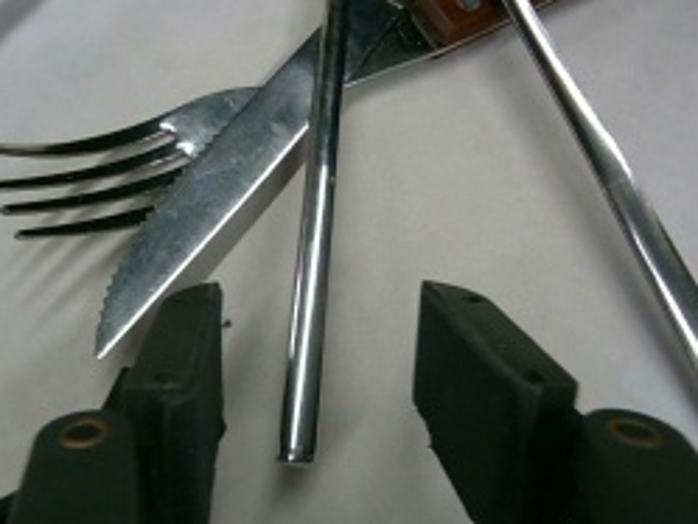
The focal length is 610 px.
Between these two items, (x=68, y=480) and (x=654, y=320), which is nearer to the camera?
(x=68, y=480)

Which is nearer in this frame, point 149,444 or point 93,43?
point 149,444

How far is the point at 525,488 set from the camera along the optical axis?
0.073 meters

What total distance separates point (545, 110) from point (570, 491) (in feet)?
0.362

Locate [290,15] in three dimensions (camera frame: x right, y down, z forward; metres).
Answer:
(-0.015, -0.061, 0.152)

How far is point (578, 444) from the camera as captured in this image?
7.1 cm

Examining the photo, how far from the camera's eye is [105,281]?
0.396ft

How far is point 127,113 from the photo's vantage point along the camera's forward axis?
134 millimetres

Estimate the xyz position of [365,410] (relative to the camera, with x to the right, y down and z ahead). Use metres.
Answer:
(0.003, 0.030, 0.124)

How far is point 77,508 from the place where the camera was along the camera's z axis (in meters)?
0.052

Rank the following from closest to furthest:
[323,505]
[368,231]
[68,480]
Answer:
[68,480] < [323,505] < [368,231]

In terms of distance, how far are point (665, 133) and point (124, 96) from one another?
0.132m

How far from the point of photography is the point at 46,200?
12.3cm

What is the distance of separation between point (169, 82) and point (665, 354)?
12.7 centimetres

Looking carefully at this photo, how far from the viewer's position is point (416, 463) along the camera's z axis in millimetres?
122

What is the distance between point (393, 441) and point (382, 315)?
0.026 m

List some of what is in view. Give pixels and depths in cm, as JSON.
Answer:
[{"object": "fork", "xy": [214, 116], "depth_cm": 13.5}, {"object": "serrated knife", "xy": [220, 197], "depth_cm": 12.4}, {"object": "metal rod", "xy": [309, 233], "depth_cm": 12.9}]

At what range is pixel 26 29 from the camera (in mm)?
136
